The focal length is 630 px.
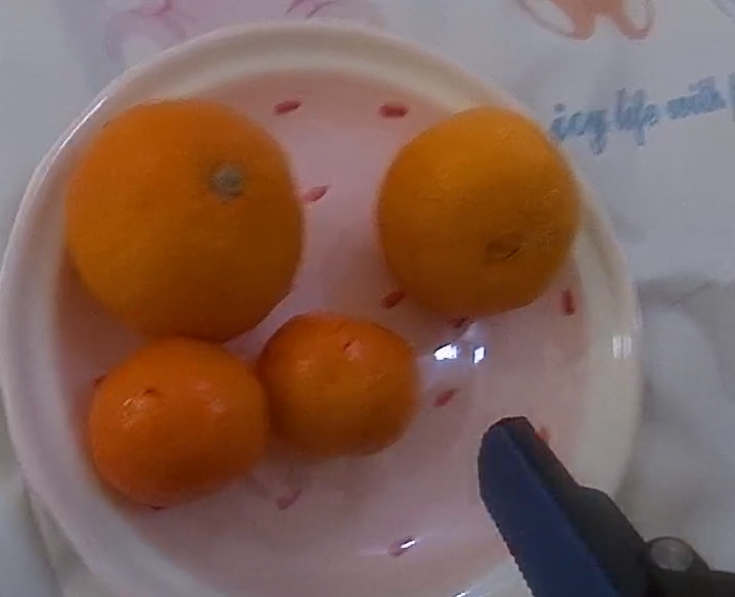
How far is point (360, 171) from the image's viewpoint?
208 millimetres

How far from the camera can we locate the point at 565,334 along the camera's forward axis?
0.212 m

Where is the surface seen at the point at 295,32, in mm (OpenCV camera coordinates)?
(-21, -88, 194)

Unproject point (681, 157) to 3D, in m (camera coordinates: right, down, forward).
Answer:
(0.146, -0.059, 0.257)

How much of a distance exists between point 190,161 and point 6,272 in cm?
5.7

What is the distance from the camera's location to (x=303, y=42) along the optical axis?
19.6 centimetres

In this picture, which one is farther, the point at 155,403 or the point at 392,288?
the point at 392,288

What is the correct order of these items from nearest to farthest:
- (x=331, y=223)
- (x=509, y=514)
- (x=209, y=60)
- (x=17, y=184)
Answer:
(x=509, y=514) → (x=17, y=184) → (x=209, y=60) → (x=331, y=223)

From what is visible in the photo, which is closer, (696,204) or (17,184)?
(17,184)

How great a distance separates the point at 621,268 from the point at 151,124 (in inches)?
6.34

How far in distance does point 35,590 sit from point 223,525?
0.054 metres

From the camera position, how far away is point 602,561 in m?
0.076

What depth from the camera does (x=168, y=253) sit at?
133 mm

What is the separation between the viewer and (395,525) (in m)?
0.182

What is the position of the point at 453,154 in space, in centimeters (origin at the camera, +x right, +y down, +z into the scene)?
(2.4, -3.8, 16.5)

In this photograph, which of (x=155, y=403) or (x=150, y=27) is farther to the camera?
(x=150, y=27)

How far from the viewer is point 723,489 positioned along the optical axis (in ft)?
0.710

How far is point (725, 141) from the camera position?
27.0 cm

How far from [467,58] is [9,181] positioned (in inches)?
6.77

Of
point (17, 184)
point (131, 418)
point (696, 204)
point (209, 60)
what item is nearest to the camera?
point (131, 418)

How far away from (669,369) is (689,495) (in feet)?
0.160

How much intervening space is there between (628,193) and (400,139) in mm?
101

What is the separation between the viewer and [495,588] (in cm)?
16.8
